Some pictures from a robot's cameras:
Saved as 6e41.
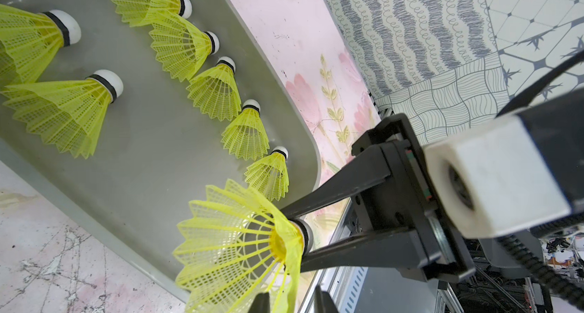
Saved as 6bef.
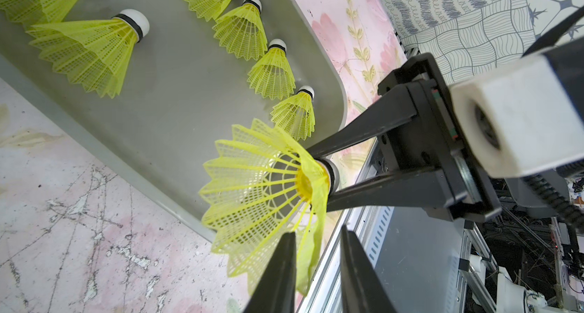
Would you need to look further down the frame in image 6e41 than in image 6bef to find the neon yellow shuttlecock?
Yes.
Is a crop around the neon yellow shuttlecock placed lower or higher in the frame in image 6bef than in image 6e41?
Higher.
